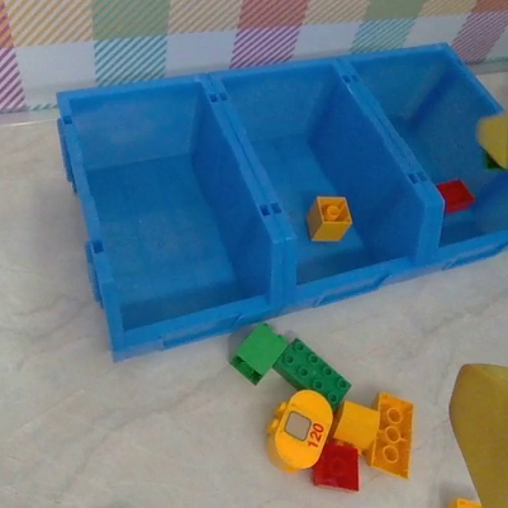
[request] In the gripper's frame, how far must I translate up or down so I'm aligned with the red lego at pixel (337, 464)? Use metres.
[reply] 0.295 m down
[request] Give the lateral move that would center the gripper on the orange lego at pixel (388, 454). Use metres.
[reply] 0.162 m right
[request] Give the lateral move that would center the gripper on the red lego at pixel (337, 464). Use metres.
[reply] 0.115 m right
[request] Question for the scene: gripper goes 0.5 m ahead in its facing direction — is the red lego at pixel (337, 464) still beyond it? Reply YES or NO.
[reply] NO
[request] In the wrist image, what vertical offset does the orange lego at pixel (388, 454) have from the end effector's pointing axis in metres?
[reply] 0.300 m down
